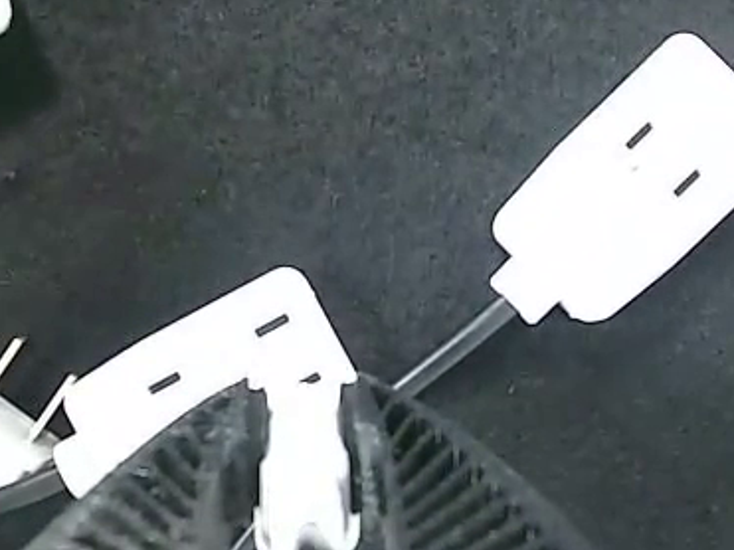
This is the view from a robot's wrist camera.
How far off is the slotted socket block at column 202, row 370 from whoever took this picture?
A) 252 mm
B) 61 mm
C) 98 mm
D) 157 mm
D
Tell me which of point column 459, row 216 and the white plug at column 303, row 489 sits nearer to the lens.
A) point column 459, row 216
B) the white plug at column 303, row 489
B
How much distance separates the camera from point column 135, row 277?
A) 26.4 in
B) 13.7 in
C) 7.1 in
C
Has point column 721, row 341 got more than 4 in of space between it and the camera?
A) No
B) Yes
B
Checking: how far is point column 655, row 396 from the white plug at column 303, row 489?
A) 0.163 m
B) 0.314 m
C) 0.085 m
C
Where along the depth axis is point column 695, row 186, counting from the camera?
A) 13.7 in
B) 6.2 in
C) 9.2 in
B
